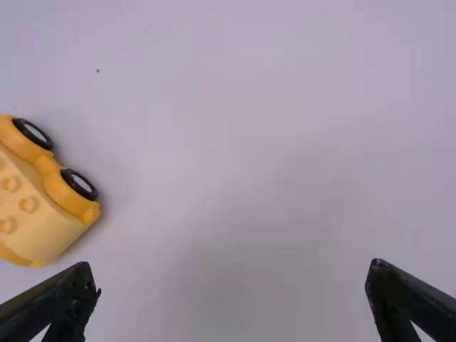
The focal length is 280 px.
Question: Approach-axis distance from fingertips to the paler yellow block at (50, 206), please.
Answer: The paler yellow block at (50, 206): 62mm.

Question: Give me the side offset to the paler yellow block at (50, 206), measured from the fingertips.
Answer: 102mm left, approximately.

